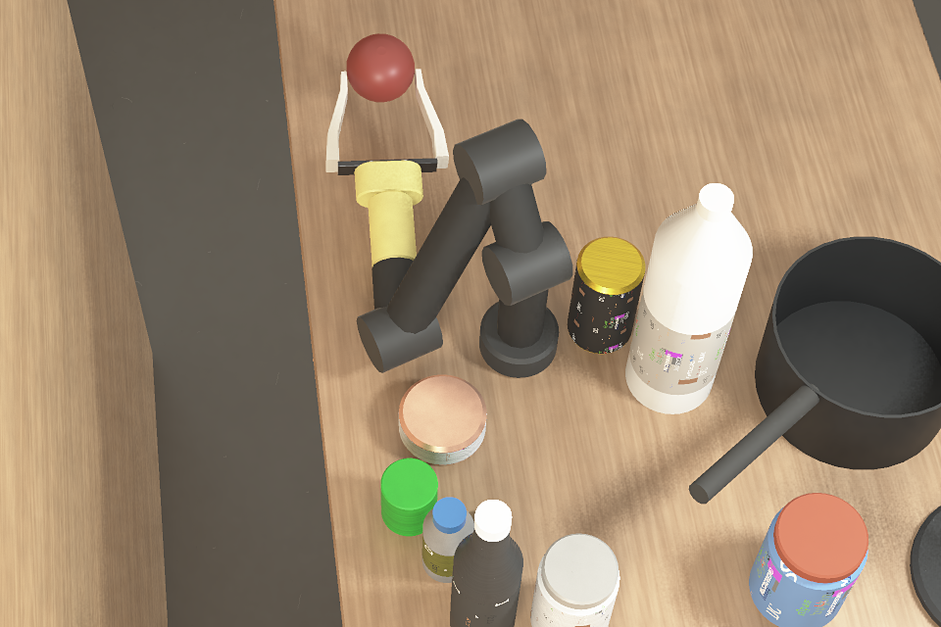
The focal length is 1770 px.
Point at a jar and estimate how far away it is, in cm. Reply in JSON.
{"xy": [575, 584], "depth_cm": 151.6}
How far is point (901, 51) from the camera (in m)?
1.995
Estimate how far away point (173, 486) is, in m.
2.695
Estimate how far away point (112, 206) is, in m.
2.395
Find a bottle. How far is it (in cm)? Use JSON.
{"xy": [444, 537], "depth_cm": 157.3}
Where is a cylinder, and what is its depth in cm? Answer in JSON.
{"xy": [408, 495], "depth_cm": 162.2}
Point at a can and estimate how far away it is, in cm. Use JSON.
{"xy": [442, 419], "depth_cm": 169.3}
